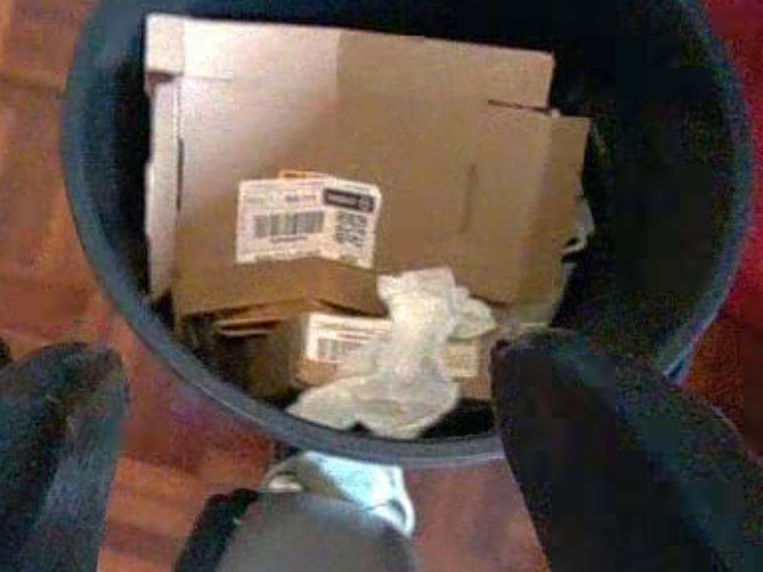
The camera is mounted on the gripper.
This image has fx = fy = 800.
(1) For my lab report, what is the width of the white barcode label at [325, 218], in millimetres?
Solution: approximately 42 mm
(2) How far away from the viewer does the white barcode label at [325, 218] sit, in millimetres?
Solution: approximately 431 mm
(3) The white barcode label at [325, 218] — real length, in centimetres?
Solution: approximately 7.4 cm
